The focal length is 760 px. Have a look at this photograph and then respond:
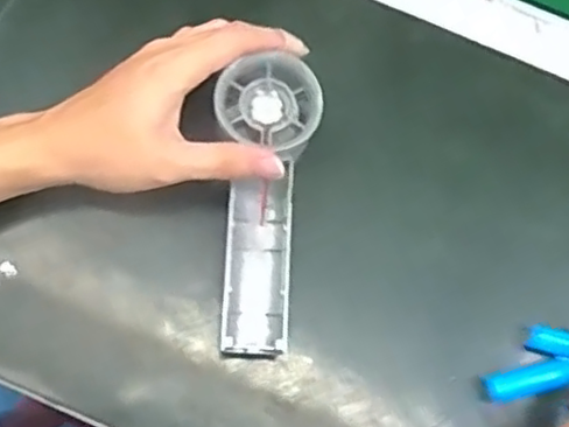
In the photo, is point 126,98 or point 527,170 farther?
point 527,170

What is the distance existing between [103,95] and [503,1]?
0.869 feet

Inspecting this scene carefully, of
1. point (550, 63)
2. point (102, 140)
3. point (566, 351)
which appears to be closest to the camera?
point (102, 140)

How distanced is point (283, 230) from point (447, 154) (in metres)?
0.121

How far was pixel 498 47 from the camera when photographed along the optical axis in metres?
0.488

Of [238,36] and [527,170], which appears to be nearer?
[238,36]

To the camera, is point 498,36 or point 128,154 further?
point 498,36

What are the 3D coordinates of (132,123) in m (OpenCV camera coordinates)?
(-0.079, -0.047, 0.390)

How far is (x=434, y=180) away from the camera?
465mm

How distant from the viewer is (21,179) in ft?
1.290

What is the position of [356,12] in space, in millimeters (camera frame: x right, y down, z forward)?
(46, -129, 485)

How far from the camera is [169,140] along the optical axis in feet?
1.288

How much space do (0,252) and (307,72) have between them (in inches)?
7.89

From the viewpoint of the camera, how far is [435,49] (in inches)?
19.07

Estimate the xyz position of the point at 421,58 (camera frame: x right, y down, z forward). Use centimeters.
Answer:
(8.7, -9.8, 48.2)

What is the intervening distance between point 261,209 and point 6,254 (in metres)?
0.149

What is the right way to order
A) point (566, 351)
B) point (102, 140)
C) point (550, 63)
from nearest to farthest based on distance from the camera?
point (102, 140), point (566, 351), point (550, 63)

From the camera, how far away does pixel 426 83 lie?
0.476 metres

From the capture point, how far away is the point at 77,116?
0.392 m

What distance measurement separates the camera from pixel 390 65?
47.8 cm

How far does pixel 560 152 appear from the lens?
0.470 meters

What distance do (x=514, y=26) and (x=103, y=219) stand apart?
285 mm

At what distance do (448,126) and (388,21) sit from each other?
3.08 inches
